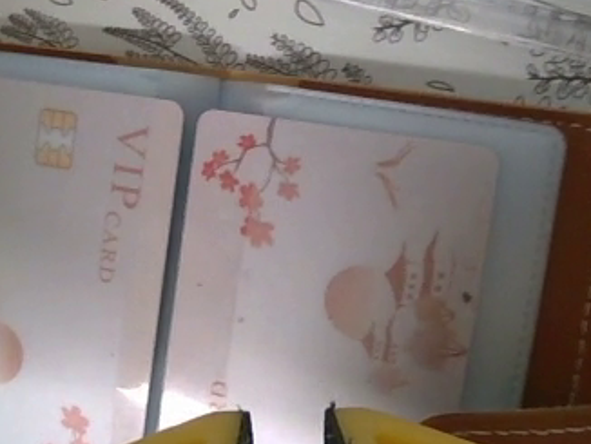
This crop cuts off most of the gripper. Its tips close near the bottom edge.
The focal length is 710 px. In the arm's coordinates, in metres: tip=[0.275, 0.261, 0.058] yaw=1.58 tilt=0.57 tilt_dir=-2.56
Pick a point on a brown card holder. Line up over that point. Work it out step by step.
Brown card holder: pixel (568, 361)
Going straight down, the gripper lands at: (347, 380)
Offset right in the picture ~ 0.036 m
Offset up in the picture ~ 0.004 m
Picture right, in the arm's axes = (cos(yaw), sin(yaw)) = (cos(1.58), sin(1.58)) = (-0.009, 1.000)
Picture up, in the arm's axes = (-sin(yaw), cos(yaw)) = (-1.000, -0.009)
Move = offset right * picture right + offset up * picture up = 0.036 * (-0.009, 1.000) + 0.004 * (-1.000, -0.009) = (-0.004, 0.036) m
Target = tip + move = (0.275, 0.261) + (-0.004, 0.036) = (0.271, 0.297) m
Distance to move = sqrt((-0.004)**2 + 0.036**2) = 0.036 m
Already lined up (within 0.02 m)? 0.036 >= 0.02, so no
